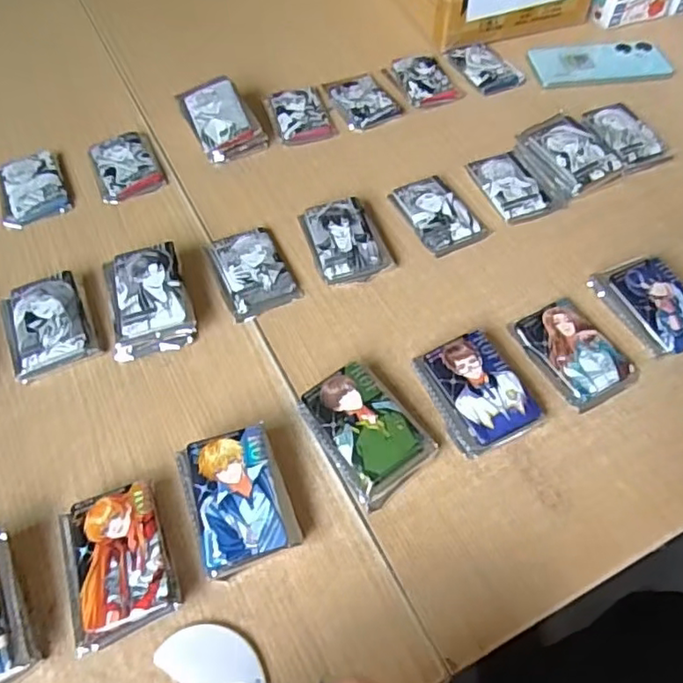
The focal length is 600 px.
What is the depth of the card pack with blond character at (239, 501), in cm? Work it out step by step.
Endpoints: (204, 439), (247, 567)
Actual span ~ 9.3 cm
Apparent span = sqrt((247 - 204)**2 + (567 - 439)**2) = 135 px
Depth = focal length * actual span / apparent span = 600 * 9.3 / 135 = 41.3 cm
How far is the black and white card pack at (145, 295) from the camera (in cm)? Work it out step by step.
Endpoints: (134, 250), (158, 352)
Actual span ~ 9.0 cm
Apparent span = sqrt((158 - 134)**2 + (352 - 250)**2) = 105 px
Depth = focal length * actual span / apparent span = 600 * 9.0 / 105 = 51.4 cm
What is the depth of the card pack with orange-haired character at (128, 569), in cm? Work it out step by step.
Endpoints: (92, 497), (129, 633)
Actual span ~ 9.4 cm
Apparent span = sqrt((129 - 92)**2 + (633 - 497)**2) = 141 px
Depth = focal length * actual span / apparent span = 600 * 9.4 / 141 = 40.0 cm
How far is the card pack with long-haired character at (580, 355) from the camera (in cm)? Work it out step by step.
Endpoints: (538, 310), (613, 396)
Actual span ~ 9.3 cm
Apparent span = sqrt((613 - 538)**2 + (396 - 310)**2) = 114 px
Depth = focal length * actual span / apparent span = 600 * 9.3 / 114 = 48.9 cm
